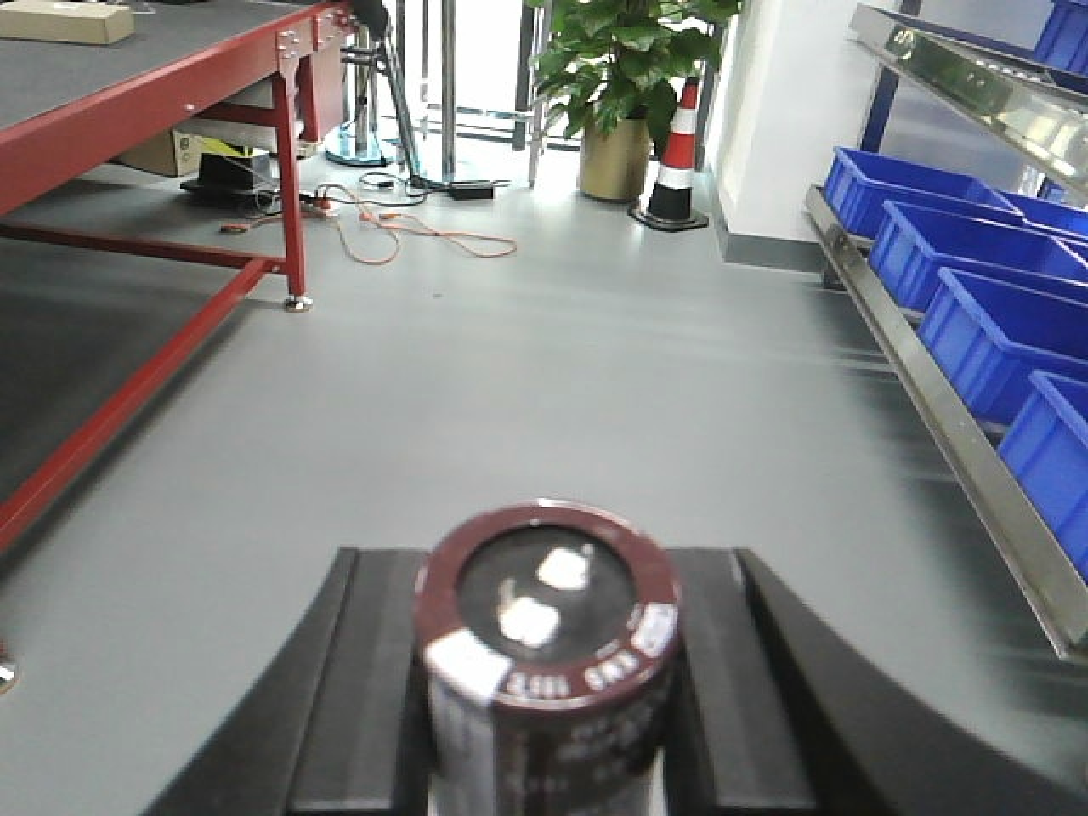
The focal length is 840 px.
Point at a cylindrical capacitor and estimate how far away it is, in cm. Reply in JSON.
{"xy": [549, 602], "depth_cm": 9.3}
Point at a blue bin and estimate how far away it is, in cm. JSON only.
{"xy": [1044, 446], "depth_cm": 134.5}
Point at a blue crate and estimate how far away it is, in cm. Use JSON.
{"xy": [862, 179], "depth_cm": 226.2}
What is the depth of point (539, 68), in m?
3.166
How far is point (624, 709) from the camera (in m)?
0.088
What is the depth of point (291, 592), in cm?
152.9
